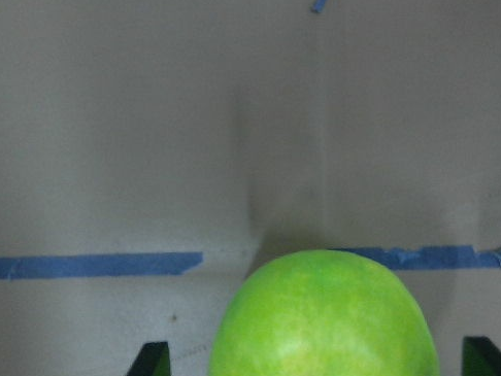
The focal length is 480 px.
- The green apple is the target. How far do I shift sideways and vertically to align?
- Right by 0.2 cm and up by 1.3 cm
- From this vantage point, how far off is the green apple?
- 13.6 cm
